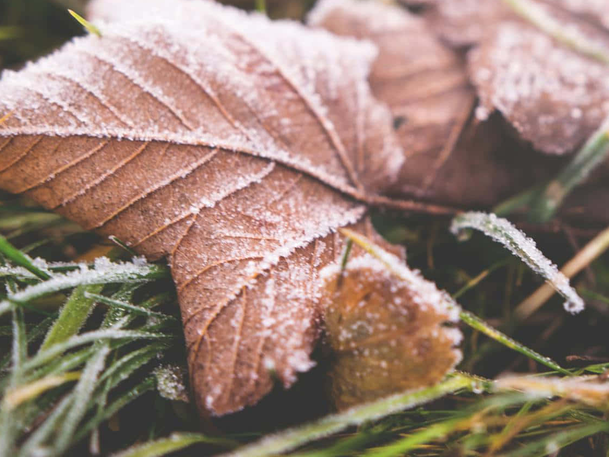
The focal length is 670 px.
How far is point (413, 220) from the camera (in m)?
0.142
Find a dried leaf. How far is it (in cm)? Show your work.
Position in the image: (198, 165)
Opposite edges: (47, 56), (332, 261)
Apparent size = √((332 - 47)² + (261 - 56)²) = 351 px
Real size ≈ 6.4 cm
Depth = focal length × real size / apparent size = 670 × 6.4 / 351 = 12.2 cm
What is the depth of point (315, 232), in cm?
12.5
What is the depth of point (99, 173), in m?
0.119
